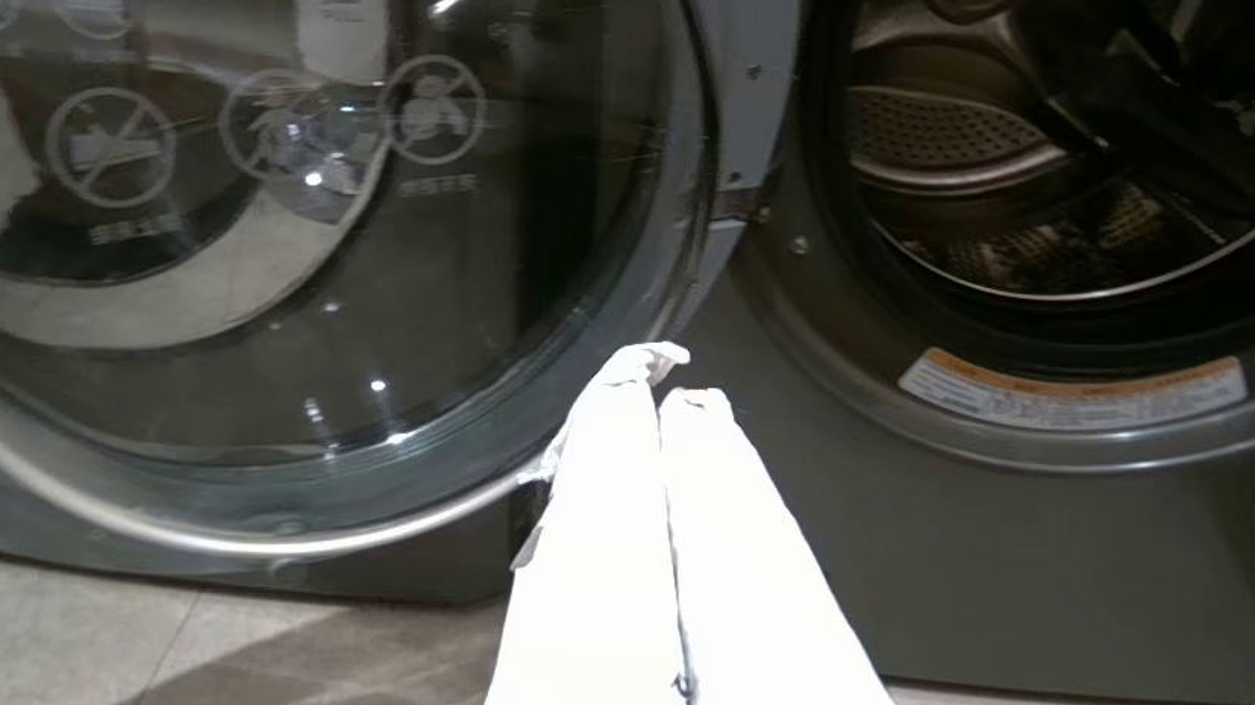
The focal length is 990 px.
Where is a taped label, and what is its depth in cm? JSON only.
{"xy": [1031, 404], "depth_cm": 72.5}
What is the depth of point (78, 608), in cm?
93.6
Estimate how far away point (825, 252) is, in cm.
67.3
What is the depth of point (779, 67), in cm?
52.5
